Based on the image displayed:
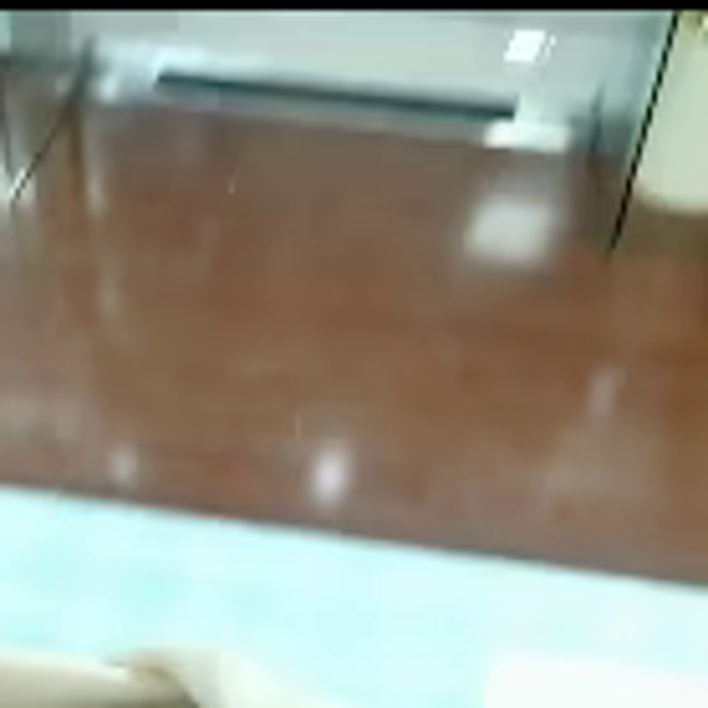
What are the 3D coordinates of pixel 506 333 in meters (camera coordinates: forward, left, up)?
(1.117, -0.140, 0.017)

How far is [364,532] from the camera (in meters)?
0.906

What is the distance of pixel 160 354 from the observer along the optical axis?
105.4cm

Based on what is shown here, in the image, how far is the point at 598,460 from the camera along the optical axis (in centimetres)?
98.9

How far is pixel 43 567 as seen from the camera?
2.760ft

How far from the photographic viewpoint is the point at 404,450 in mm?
980

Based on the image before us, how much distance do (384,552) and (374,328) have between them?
282 mm

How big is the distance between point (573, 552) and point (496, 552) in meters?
0.059

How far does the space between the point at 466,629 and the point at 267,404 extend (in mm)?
280

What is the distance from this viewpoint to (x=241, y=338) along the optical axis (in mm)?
1081

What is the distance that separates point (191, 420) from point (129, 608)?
211 mm

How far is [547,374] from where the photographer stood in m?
1.073

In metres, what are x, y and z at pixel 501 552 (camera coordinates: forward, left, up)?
(0.902, -0.113, -0.153)

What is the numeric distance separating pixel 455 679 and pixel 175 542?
23.4 centimetres

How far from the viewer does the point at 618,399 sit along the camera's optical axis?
1053 millimetres

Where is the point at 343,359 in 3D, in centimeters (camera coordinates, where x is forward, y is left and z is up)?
(106.8, 0.9, -0.5)

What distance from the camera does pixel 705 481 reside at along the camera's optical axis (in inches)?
38.63

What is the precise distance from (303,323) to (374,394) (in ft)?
0.384
